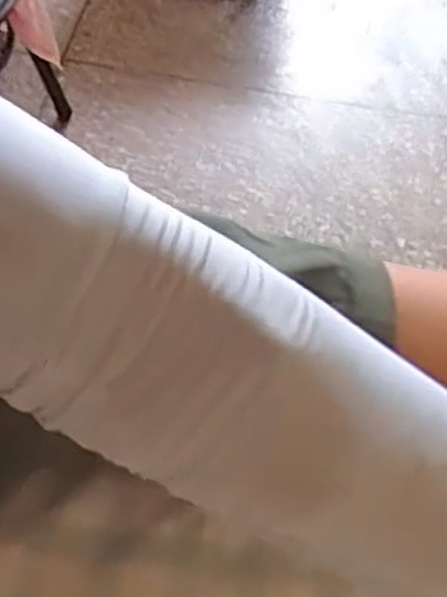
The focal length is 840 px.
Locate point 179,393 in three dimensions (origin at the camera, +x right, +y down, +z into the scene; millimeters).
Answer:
(-14, 29, 260)

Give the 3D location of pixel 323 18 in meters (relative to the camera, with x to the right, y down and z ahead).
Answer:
(0.171, -0.483, 1.448)

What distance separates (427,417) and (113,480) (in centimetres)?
21.4

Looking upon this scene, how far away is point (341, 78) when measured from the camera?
1368mm

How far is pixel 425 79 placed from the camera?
1390mm

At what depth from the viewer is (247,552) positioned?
43.2 centimetres

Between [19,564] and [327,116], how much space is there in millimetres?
1024

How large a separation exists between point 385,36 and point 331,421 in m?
1.29

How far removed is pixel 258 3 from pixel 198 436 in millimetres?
1331

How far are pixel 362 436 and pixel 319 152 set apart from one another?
3.453 ft

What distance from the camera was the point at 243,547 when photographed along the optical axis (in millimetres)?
435

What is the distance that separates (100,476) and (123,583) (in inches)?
2.14

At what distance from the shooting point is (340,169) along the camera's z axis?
1.27 meters

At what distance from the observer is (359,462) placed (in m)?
0.26

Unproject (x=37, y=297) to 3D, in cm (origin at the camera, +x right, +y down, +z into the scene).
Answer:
(-5.4, -0.1, 24.3)

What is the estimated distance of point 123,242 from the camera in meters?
0.24

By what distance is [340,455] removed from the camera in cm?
26.1

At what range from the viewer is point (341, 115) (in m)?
1.32
